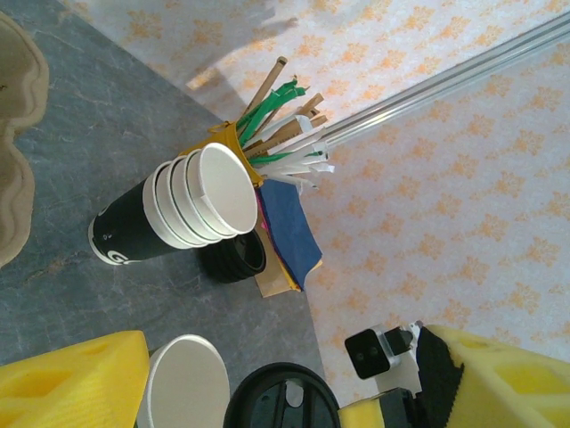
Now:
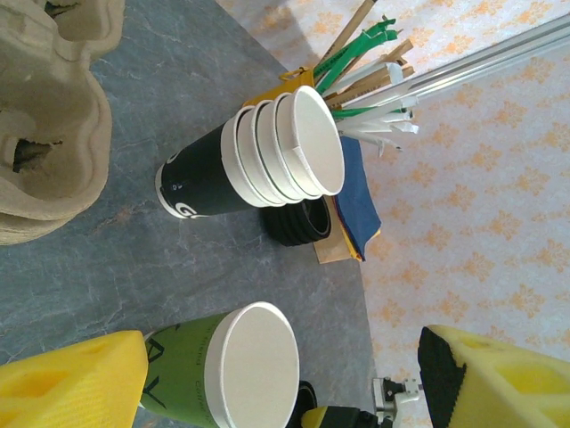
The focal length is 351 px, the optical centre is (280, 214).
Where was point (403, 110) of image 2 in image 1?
[320, 153]
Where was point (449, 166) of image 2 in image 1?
[378, 197]
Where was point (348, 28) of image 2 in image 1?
[264, 87]
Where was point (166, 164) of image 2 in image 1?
[97, 216]
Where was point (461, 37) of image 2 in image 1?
[374, 86]
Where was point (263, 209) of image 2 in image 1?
[198, 251]
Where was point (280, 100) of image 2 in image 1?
[192, 156]
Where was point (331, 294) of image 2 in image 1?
[277, 326]
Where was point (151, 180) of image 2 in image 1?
[84, 232]
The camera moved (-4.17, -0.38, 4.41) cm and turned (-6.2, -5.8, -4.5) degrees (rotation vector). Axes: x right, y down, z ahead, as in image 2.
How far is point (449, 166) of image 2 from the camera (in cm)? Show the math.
Match in image 1: (378, 197)
Lens distortion: small
With the camera's turn undone = (378, 197) rotated by (6.2, 5.8, 4.5) degrees = (421, 167)
Shift in x = 421 - 449 = -28 px
Pixels from centre = 421 - 280 = 141 px
Depth = (focal length * move right - pixels from centre * move ahead) / shift = (351 * (-4.17) - 141 * 4.41) / (-28) = (-1463.67 - 621.81) / (-28) = -2085.48 / (-28) = 74.5 cm
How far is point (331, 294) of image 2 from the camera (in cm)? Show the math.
Match in image 1: (277, 326)
Lens distortion: small
With the camera's turn undone = (277, 326) rotated by (6.2, 5.8, 4.5) degrees = (305, 286)
Shift in x = 305 - 331 = -26 px
Pixels from centre = 305 - 280 = 25 px
Depth = (focal length * move right - pixels from centre * move ahead) / shift = (351 * (-4.17) - 25 * 4.41) / (-26) = (-1463.67 - 110.25) / (-26) = -1573.92 / (-26) = 60.5 cm
